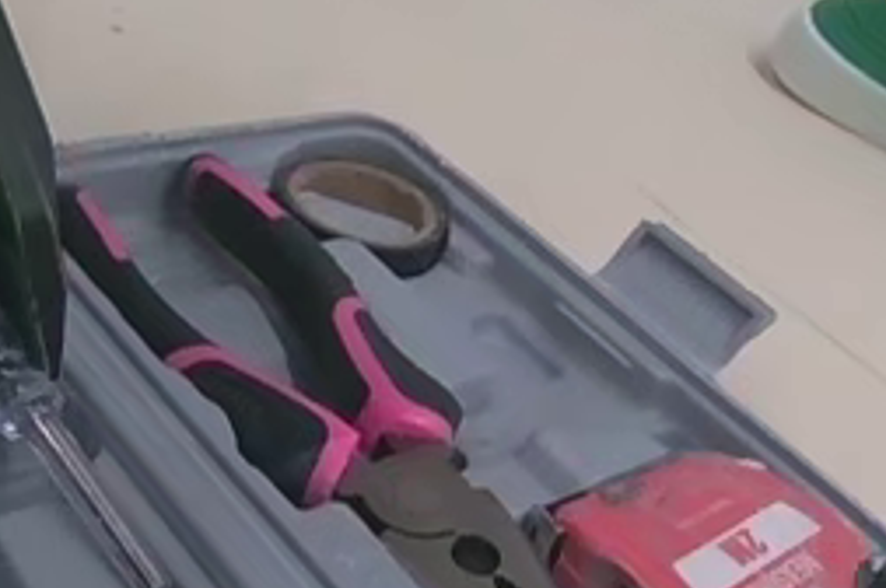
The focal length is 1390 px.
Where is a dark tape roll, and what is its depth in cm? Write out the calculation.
Pixel: (362, 197)
Endpoints: (287, 166), (442, 247)
Size in pixels = √((442 - 287)² + (247 - 166)²) = 175 px
Physical size ≈ 4.3 cm
Distance from the camera = focal length × physical size / size in pixels = 1390 × 4.3 / 175 = 34.2 cm
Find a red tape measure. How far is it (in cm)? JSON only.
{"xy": [716, 582], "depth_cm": 24.6}
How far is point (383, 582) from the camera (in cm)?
22.6
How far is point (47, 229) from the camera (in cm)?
23.5
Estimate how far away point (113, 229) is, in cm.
28.7
